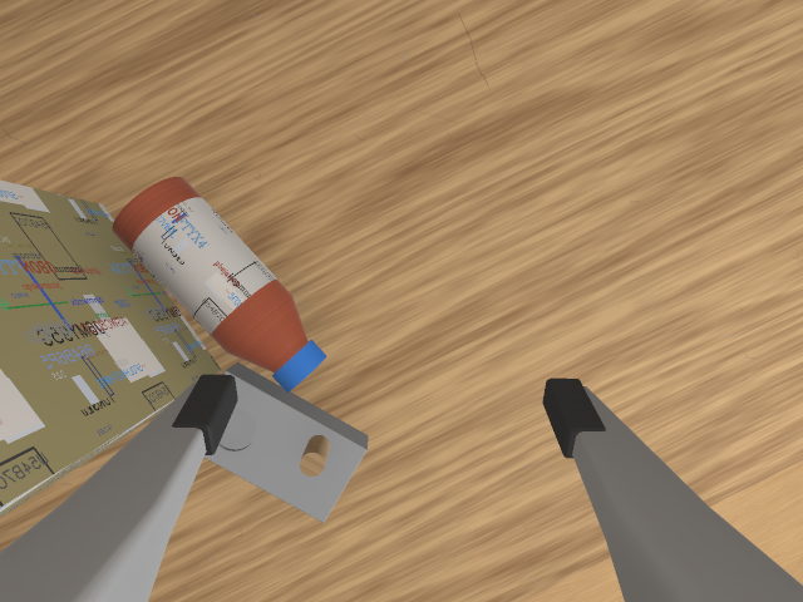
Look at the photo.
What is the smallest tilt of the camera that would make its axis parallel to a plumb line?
4 degrees
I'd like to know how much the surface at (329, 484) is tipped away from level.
0 degrees
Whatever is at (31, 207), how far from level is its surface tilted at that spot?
90 degrees
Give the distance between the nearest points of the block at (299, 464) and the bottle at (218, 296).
0.6cm
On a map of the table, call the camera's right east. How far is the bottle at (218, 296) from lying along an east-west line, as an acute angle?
48 degrees
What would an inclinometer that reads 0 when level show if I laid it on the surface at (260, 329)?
24 degrees
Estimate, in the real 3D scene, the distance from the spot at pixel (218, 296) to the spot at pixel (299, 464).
10.6cm
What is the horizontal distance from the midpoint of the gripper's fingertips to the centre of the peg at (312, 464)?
8.4cm
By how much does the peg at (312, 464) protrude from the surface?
2.9cm
